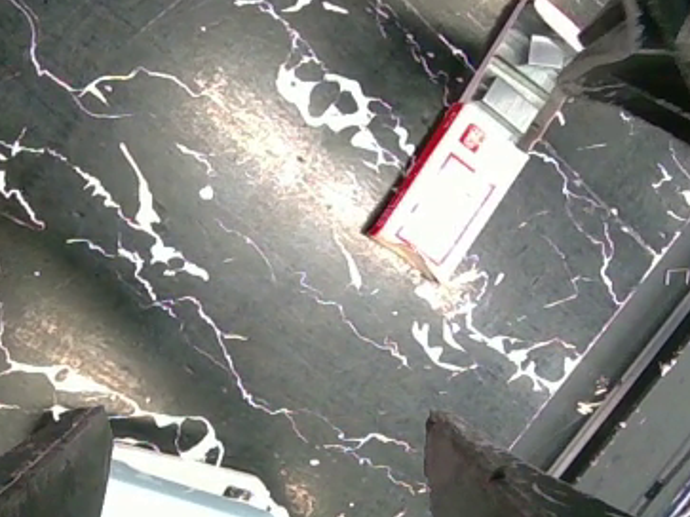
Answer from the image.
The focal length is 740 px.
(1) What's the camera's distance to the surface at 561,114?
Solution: Maybe 0.35 m.
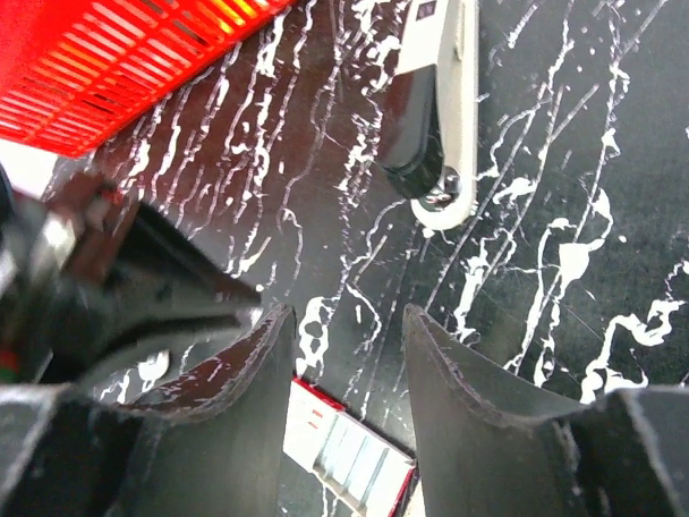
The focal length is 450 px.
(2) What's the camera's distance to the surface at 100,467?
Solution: Maybe 0.04 m.
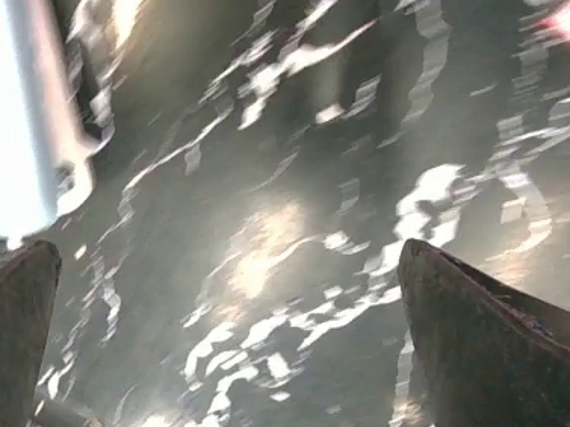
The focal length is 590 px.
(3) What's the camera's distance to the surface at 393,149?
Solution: Maybe 0.26 m.
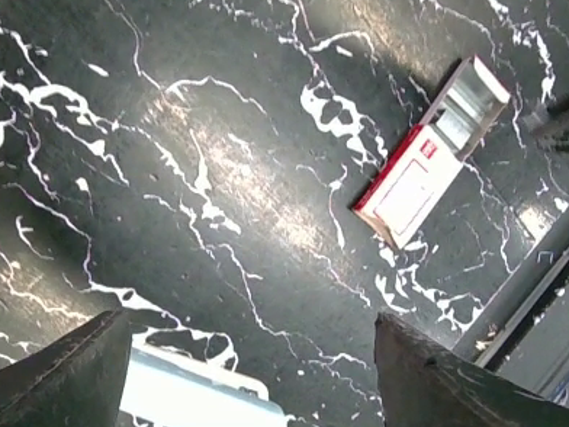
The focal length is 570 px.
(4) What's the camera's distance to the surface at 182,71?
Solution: Maybe 0.31 m.
